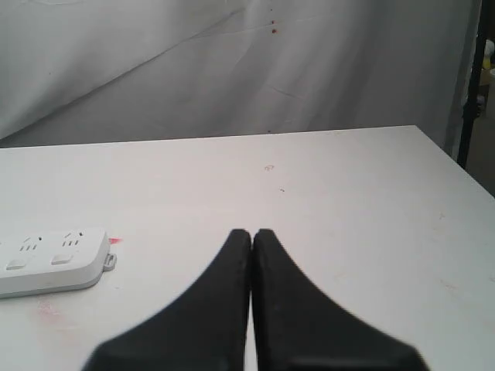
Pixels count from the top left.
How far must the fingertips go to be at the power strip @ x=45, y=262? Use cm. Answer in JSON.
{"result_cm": 32.3}
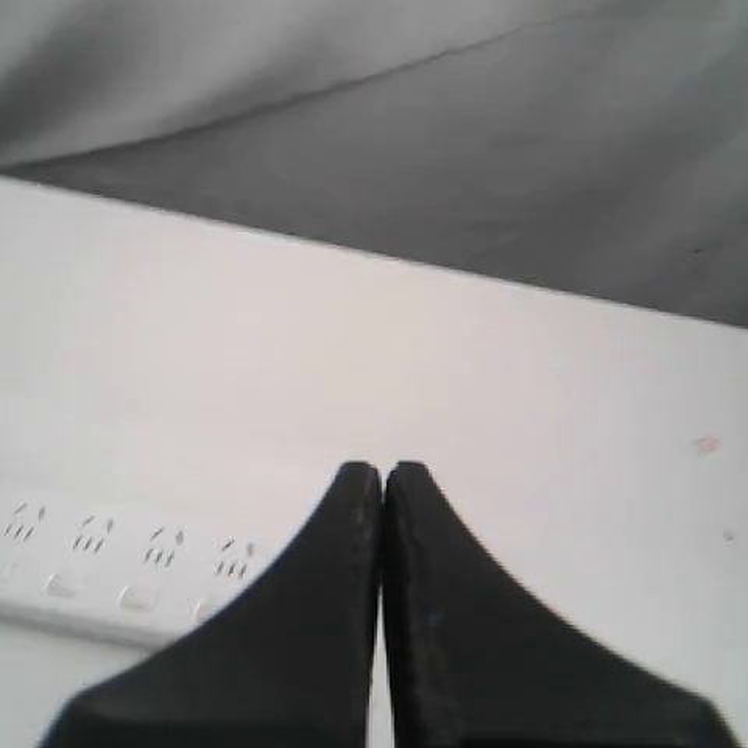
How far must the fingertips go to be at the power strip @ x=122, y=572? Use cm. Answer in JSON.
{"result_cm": 35.5}
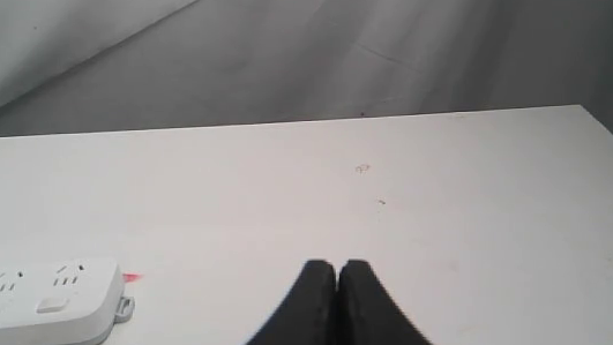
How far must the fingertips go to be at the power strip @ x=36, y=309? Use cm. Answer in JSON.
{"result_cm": 32.0}
